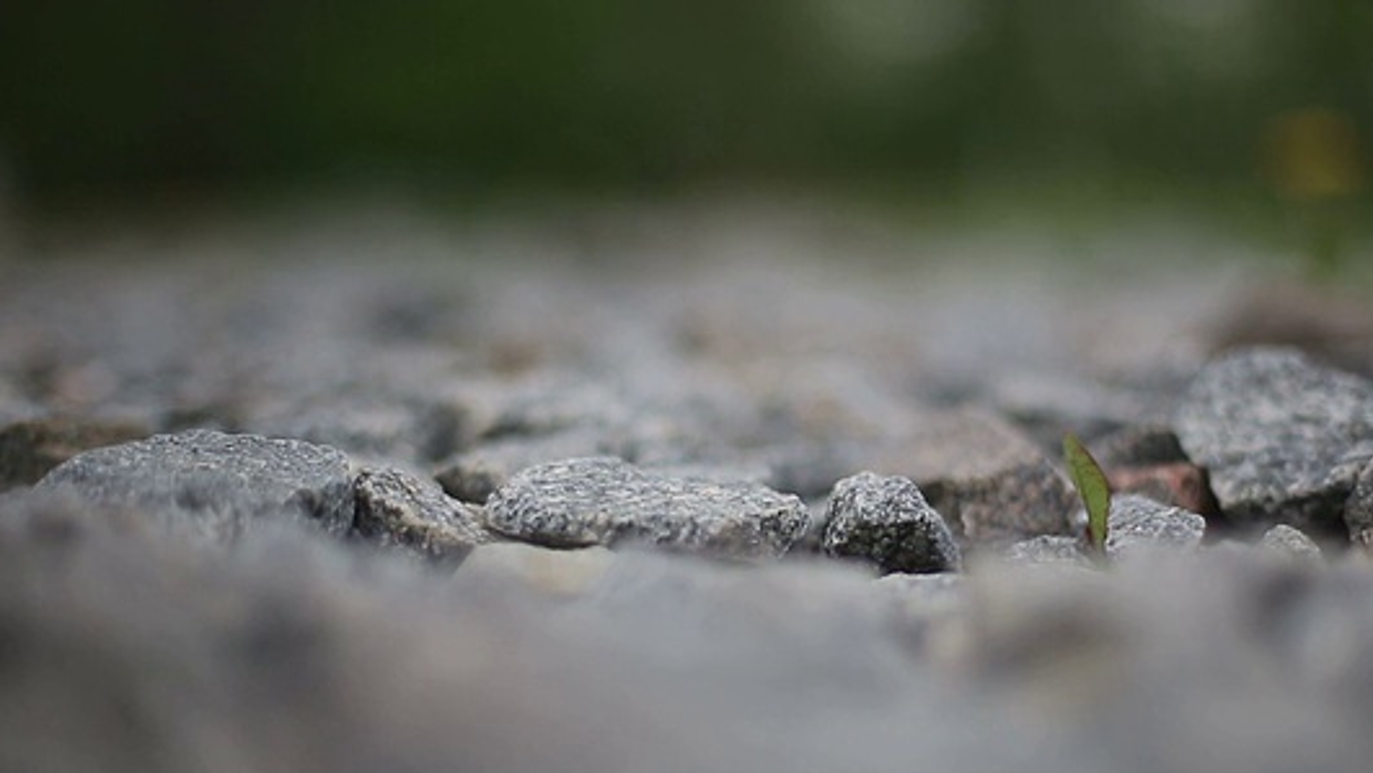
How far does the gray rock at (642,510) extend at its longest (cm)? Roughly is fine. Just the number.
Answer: 4
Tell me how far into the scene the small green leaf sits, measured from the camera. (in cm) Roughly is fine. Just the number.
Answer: 29
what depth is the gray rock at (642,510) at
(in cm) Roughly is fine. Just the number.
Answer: 28
